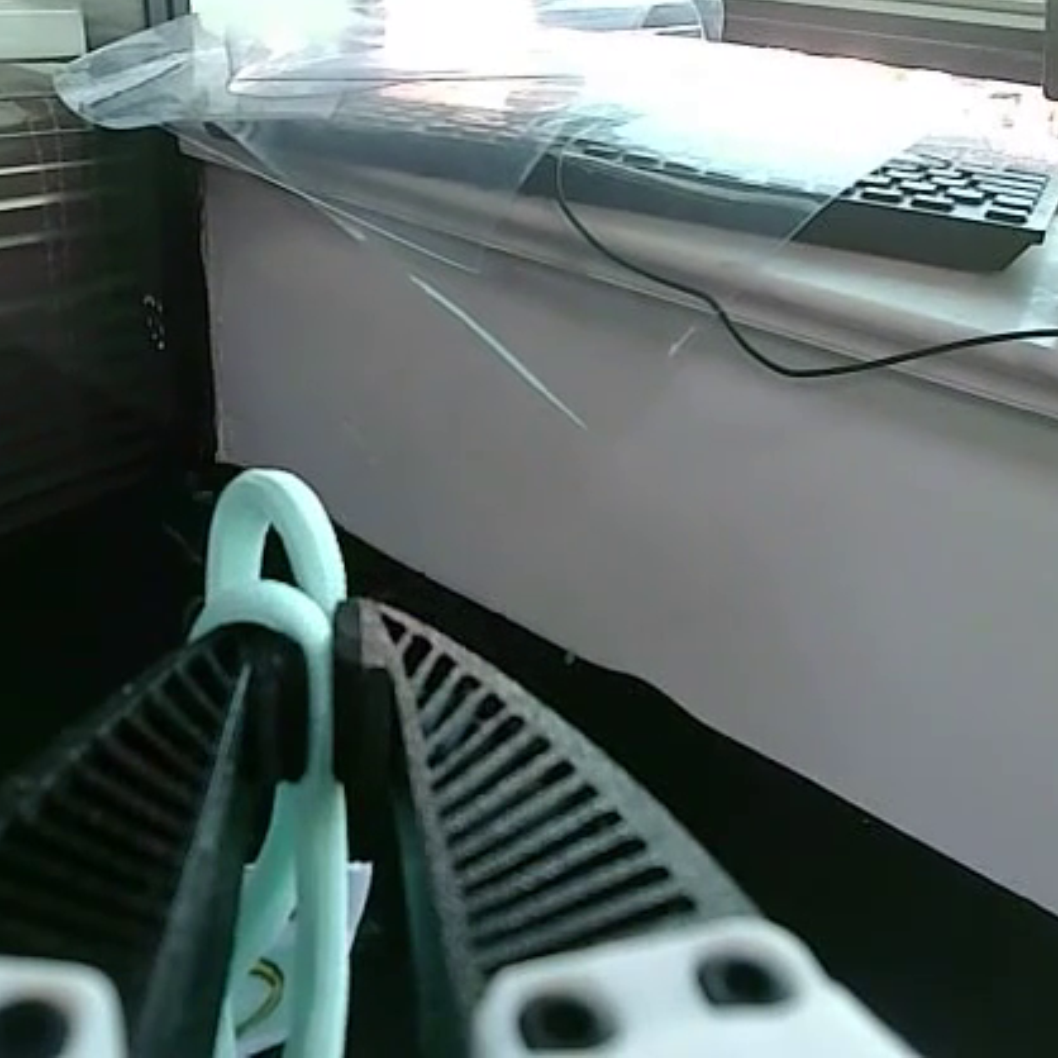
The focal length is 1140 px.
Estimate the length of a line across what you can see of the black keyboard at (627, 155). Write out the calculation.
Actual span ~ 32.8 cm
Opposite edges: (347, 108), (1045, 227)
Span in pixels = sqrt((1045 - 347)**2 + (227 - 108)**2) = 708 px
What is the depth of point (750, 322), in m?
0.506
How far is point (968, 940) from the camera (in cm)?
51.2
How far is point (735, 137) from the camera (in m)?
0.560
